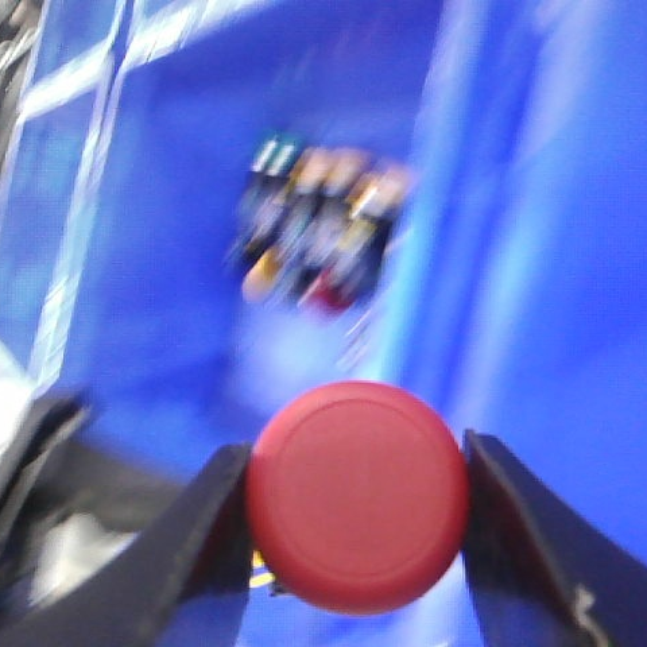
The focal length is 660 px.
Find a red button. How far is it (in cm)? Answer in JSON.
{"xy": [359, 485], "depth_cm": 9.9}
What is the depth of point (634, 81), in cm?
20.0
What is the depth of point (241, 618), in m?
0.10
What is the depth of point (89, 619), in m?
0.07
